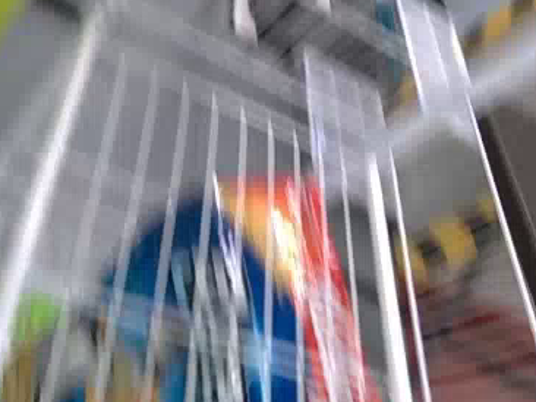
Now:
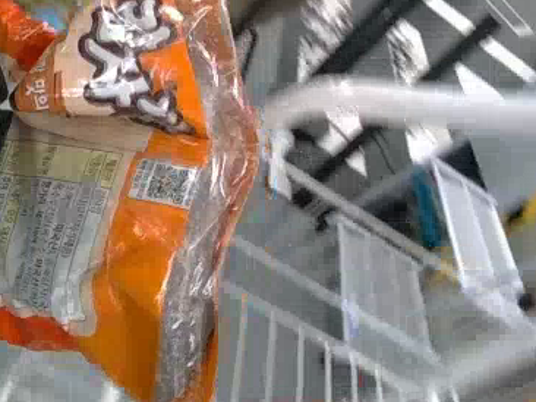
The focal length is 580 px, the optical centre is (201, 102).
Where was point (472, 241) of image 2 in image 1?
[431, 60]
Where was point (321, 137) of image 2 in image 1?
out of view
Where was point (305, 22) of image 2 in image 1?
out of view
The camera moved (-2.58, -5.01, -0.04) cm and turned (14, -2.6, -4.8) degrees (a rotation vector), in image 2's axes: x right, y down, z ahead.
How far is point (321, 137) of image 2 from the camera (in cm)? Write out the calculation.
In image 1: out of view, so can't triangulate
Estimated depth ≈ 251.1 cm
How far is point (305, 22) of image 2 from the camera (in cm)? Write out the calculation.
In image 1: out of view, so can't triangulate
Estimated depth ≈ 327.3 cm
